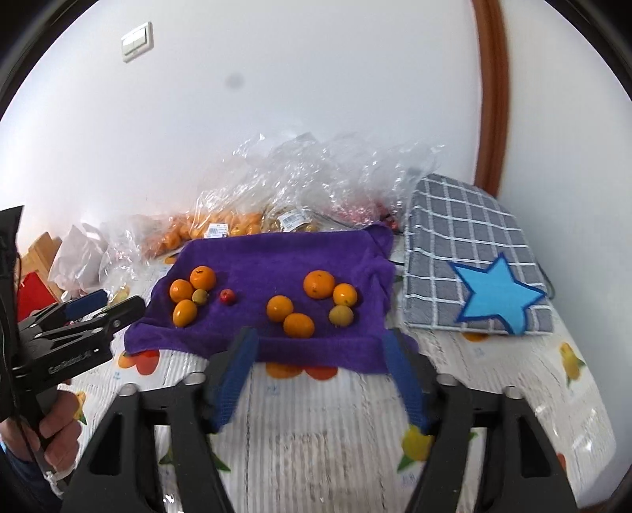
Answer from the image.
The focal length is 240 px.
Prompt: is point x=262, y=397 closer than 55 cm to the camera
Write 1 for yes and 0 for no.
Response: 1

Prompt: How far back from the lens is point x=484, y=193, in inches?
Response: The depth is 16.0 in.

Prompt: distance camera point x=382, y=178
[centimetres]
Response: I'd say 36.7 cm.

